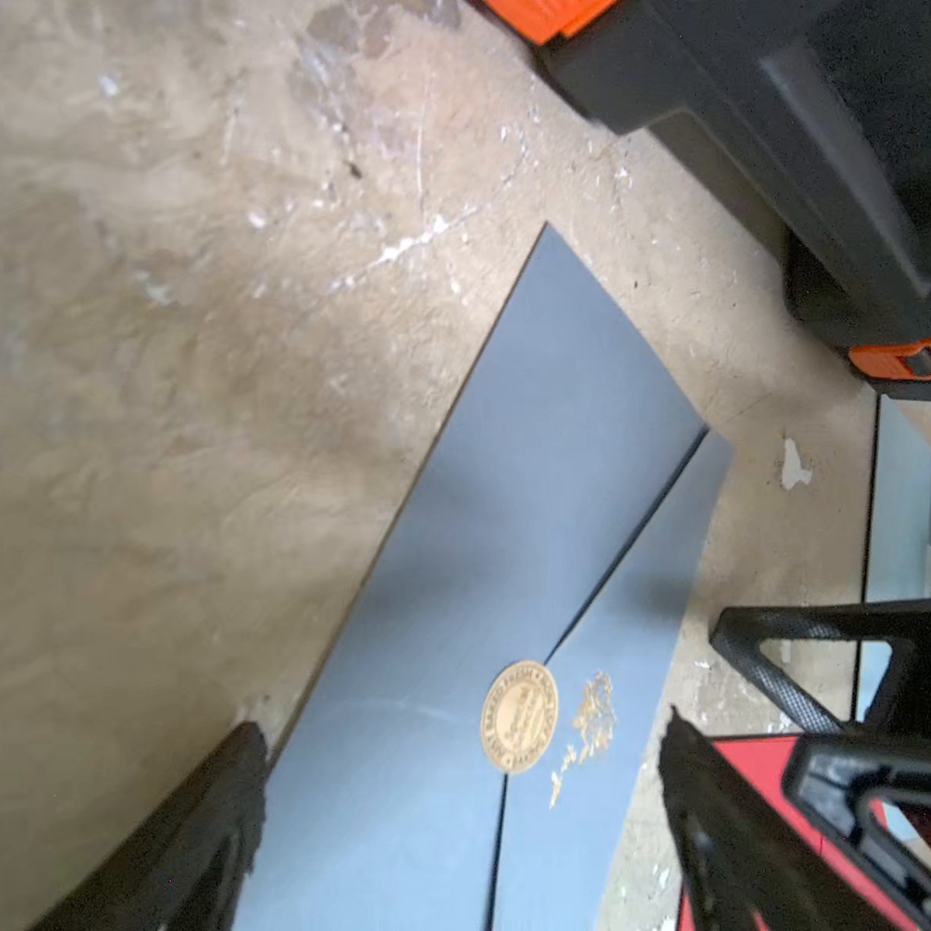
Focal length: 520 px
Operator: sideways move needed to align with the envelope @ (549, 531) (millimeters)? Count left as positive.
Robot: -22
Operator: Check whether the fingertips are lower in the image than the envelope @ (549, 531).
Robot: yes
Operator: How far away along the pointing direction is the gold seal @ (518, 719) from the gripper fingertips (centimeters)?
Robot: 2.8
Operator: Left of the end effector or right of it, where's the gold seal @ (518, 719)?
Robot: right
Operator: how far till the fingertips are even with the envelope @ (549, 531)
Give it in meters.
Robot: 0.055
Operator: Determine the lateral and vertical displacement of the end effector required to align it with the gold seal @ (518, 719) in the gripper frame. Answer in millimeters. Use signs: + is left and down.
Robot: [-13, 28]
